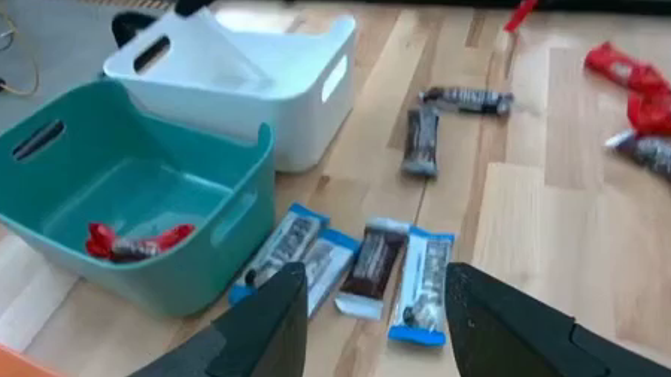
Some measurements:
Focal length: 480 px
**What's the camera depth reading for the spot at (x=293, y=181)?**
40.4 centimeters

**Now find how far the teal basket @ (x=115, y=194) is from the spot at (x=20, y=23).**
318.4 centimeters

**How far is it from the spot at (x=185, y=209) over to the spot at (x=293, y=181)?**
9.0 centimeters

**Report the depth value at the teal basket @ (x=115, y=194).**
40.9 centimeters

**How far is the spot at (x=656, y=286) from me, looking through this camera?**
30.1 centimeters

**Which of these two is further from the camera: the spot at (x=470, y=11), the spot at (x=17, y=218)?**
The spot at (x=470, y=11)

